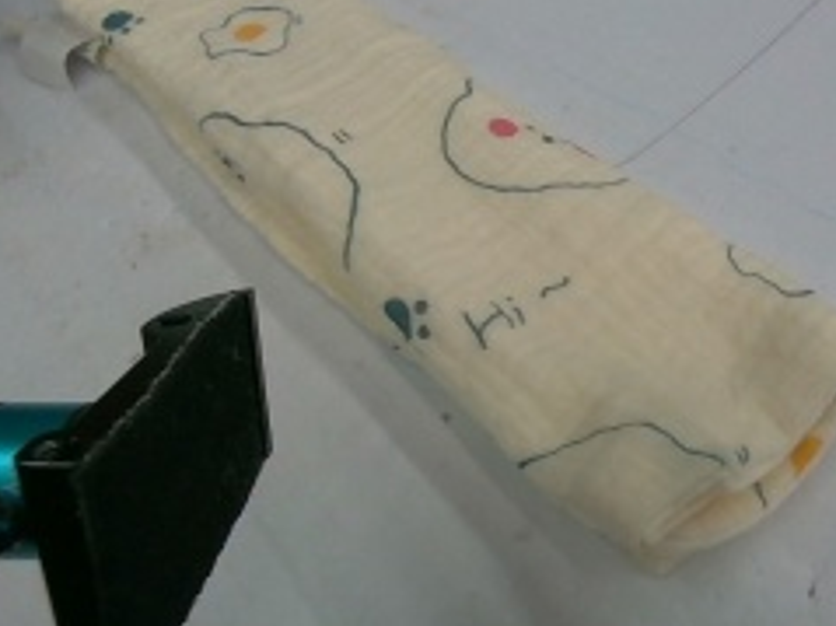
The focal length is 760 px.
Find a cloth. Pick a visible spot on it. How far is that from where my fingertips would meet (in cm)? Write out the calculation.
Where the fingertips would meet: at (545, 344), depth ≈ 11.2 cm
Cloth: at (480, 211), depth ≈ 17.9 cm
Ahead = object depth − fingertip depth = 17.9 − 11.2 = 6.7 cm
Right of the fingertips ≈ -1.0 cm
Down from the fingertips ≈ -2.7 cm
Distance = √(ahead² + right² + down²) = √(6.7² + (-1.0)² + (-2.7)²) = 7.3 cm
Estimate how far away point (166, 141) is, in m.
0.24
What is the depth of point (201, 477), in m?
0.09
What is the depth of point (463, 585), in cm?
15.3
